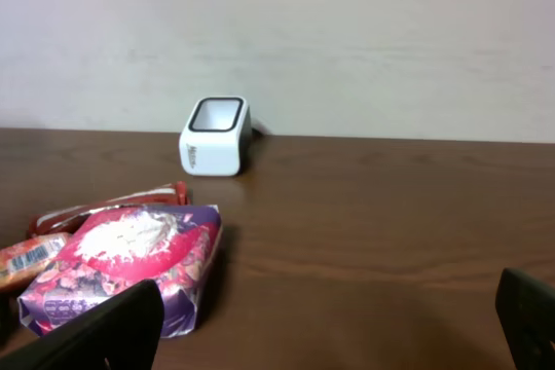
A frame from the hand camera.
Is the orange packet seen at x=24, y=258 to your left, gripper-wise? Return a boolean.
True
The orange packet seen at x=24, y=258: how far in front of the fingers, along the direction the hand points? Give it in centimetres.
Approx. 16.5 cm.
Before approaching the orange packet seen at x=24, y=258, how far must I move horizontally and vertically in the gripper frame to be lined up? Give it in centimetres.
Left: 26.5 cm and down: 11.1 cm.
